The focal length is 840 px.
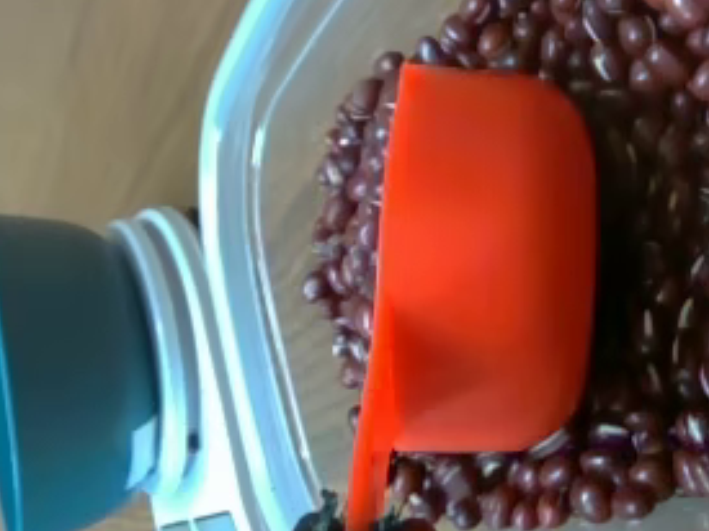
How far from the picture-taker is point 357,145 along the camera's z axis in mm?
178

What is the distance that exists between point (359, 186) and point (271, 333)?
3.8 centimetres

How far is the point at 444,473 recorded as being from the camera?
0.503 ft

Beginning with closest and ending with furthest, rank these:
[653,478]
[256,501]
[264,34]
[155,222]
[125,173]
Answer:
[653,478]
[264,34]
[256,501]
[155,222]
[125,173]

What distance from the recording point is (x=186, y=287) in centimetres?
38.5

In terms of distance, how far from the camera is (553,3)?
0.13 m

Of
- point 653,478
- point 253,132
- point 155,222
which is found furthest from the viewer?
point 155,222

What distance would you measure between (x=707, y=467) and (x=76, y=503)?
1.018ft

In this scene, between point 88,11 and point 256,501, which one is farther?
point 88,11

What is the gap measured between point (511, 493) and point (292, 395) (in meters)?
0.06

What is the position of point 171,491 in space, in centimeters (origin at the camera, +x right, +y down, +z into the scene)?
(-8.8, 11.0, 41.3)

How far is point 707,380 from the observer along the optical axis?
0.12 metres

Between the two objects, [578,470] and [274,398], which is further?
[274,398]

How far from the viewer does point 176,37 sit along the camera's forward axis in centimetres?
44.1

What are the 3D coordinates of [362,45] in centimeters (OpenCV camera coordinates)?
(0.2, -4.1, 15.6)

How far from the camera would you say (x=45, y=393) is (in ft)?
1.13

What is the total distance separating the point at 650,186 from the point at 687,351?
2.6 centimetres

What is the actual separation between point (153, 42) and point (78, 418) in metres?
0.23

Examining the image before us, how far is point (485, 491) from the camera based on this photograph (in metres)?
0.15

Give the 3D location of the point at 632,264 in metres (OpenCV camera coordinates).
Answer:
(0.045, 0.000, 0.133)

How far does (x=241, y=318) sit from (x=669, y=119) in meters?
0.10

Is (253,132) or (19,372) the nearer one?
(253,132)

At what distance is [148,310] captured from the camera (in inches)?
15.13
